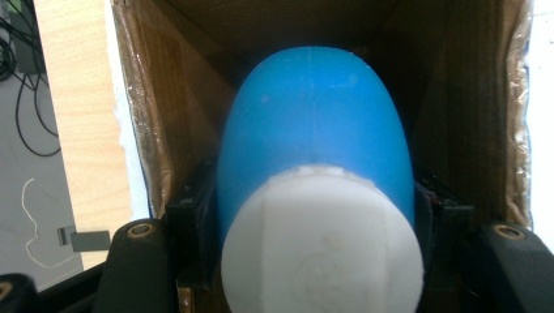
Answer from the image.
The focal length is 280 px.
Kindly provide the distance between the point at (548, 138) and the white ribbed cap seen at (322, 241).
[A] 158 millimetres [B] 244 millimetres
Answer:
B
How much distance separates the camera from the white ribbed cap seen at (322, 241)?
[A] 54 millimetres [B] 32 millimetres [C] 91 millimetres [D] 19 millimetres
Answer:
A
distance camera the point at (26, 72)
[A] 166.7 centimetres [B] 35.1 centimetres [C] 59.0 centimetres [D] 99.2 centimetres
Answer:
D
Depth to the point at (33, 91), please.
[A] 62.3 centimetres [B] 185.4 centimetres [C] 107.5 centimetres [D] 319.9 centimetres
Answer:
C
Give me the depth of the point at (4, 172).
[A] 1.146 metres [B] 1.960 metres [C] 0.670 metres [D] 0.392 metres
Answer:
A
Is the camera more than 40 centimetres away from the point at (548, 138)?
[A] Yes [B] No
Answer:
B
